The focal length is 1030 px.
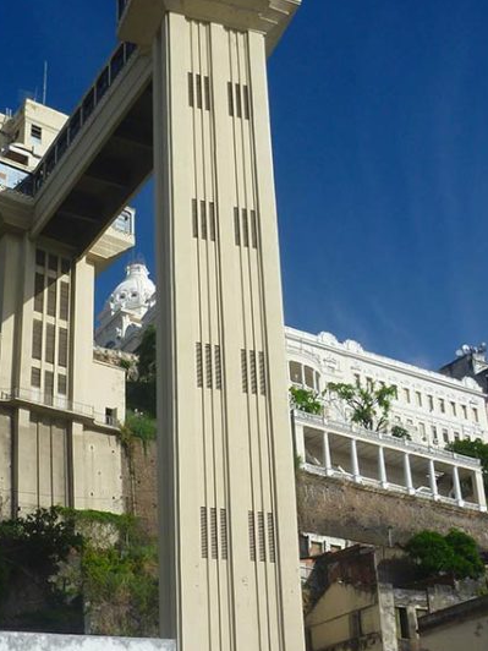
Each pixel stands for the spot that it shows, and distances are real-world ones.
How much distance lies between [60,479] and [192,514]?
65.5ft

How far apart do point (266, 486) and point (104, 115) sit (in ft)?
82.6

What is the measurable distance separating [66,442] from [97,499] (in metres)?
3.72

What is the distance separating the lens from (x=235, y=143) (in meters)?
47.8

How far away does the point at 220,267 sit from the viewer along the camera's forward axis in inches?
1744

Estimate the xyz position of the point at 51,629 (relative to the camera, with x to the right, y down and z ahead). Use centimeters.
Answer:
(-837, 1322, 4358)

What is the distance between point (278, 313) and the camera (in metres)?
44.6

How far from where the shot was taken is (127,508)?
5795cm

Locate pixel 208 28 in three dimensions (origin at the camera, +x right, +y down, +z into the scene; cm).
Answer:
(-172, -1391, 5017)

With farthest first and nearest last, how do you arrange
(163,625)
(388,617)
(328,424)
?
(328,424) > (388,617) > (163,625)

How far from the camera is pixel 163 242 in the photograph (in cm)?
4456

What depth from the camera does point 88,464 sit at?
5774 cm

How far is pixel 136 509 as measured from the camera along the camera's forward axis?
5828 cm

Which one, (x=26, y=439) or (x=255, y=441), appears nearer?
(x=255, y=441)

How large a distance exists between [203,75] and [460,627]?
27027 millimetres

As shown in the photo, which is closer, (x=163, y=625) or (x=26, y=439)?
(x=163, y=625)

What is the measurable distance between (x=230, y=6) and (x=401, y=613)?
29.2 m

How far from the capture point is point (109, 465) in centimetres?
5895

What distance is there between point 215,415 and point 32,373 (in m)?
20.6

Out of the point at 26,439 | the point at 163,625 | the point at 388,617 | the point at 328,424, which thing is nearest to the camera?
the point at 163,625

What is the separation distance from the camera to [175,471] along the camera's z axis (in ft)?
127

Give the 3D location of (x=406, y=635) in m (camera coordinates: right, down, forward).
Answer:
(6.90, 13.11, 42.87)
